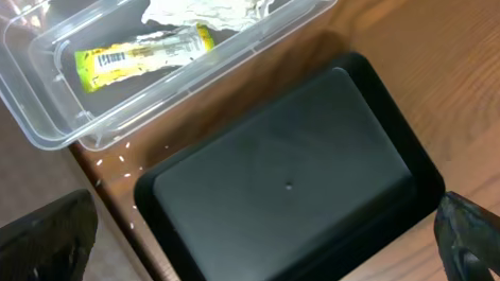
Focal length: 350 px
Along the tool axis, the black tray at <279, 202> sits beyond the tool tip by 218 mm.
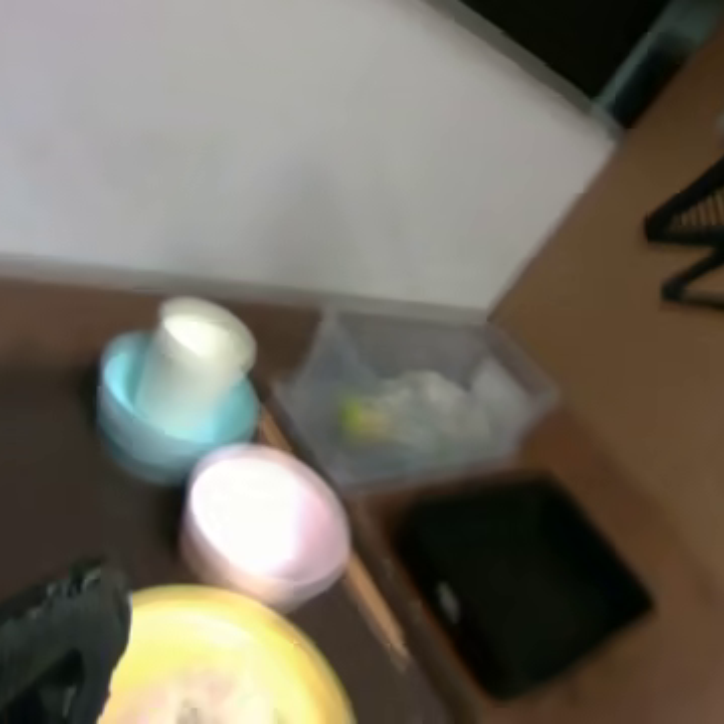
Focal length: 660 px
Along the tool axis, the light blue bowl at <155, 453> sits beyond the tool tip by 326 mm.
